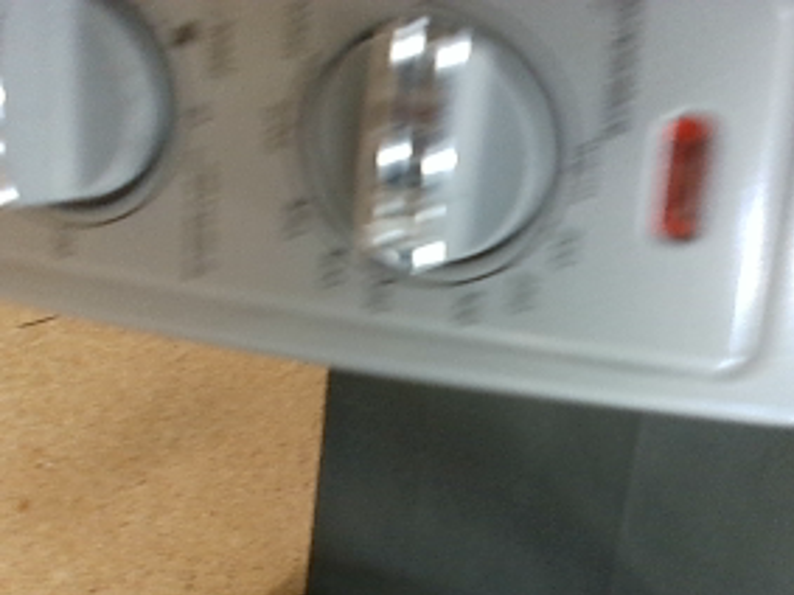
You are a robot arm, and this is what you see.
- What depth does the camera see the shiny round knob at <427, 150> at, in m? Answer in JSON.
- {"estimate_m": 0.117}
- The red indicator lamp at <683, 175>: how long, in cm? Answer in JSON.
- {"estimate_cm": 1.8}
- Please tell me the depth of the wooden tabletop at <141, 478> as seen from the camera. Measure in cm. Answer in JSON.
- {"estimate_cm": 37.4}
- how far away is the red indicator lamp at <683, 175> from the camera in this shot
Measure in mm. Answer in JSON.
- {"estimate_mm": 131}
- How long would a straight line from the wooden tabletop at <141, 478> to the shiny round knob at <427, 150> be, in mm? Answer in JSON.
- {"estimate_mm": 303}
